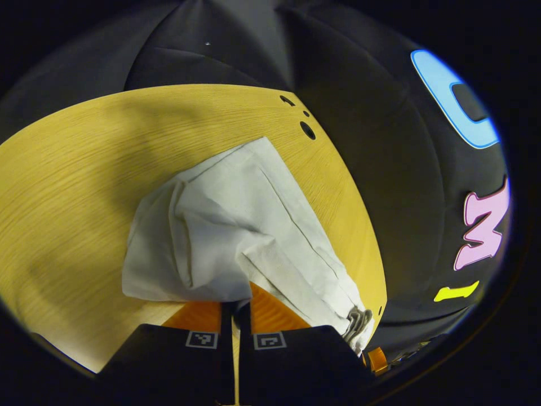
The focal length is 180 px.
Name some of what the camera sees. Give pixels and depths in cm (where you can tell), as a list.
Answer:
- trousers (228,225): 15.2 cm
- table (65,186)

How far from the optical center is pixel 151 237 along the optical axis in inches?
4.24

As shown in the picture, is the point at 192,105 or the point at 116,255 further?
the point at 192,105

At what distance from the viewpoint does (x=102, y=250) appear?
0.081 metres

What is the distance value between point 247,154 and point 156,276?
0.175 metres

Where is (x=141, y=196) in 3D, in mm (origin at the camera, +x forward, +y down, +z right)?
(116, -6, -101)

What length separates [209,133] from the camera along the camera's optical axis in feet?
0.593

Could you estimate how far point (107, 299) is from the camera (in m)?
0.069

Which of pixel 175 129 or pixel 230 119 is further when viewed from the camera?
pixel 230 119

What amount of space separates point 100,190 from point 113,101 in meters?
0.117

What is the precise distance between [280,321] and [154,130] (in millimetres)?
200

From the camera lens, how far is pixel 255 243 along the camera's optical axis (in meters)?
0.164

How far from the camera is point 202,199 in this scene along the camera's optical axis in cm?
14.7

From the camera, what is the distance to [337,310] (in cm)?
21.0

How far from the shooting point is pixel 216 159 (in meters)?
0.177

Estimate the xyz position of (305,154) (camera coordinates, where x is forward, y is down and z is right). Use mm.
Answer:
(313, -99, 65)

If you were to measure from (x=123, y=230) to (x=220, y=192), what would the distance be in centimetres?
9.8

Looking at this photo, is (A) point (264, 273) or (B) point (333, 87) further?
(B) point (333, 87)
